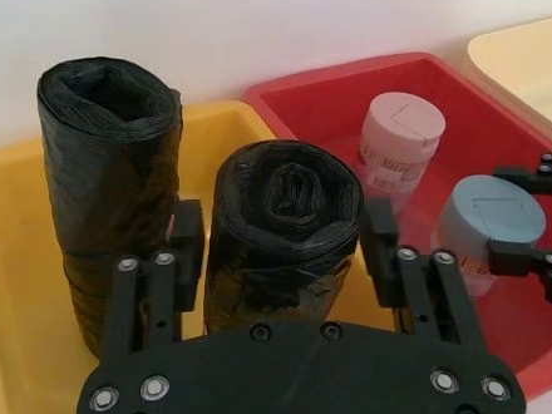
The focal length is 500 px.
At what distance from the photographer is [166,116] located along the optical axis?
0.547ft

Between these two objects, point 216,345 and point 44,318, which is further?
point 44,318

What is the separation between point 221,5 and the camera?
29.3cm

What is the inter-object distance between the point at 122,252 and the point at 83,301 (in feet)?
0.160

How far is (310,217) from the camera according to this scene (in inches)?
5.98

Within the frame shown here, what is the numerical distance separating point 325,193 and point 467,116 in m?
0.295

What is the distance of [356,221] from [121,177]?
0.081 m

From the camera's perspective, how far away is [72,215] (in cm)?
18.5

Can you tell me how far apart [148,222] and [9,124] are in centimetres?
15.1

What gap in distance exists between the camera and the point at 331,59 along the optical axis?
0.381m

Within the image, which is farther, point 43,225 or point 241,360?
point 43,225

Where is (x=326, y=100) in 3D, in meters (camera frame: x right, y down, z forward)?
(0.040, -0.084, 0.388)

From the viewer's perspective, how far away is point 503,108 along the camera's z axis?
384 millimetres

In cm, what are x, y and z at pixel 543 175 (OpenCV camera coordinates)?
(15.3, -1.8, 28.2)

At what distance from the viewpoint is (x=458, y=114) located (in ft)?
1.354

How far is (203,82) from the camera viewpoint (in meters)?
0.333

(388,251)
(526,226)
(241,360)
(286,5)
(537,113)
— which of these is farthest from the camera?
(537,113)

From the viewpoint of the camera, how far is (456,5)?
41.3cm

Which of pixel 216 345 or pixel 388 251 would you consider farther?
pixel 388 251

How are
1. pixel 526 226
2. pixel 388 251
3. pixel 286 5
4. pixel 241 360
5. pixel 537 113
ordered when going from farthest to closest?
pixel 537 113 > pixel 286 5 > pixel 526 226 > pixel 388 251 > pixel 241 360

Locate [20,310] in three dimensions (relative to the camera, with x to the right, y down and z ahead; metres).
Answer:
(-0.149, 0.060, 0.289)

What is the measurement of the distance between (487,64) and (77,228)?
42.8 cm

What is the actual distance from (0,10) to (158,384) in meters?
0.218
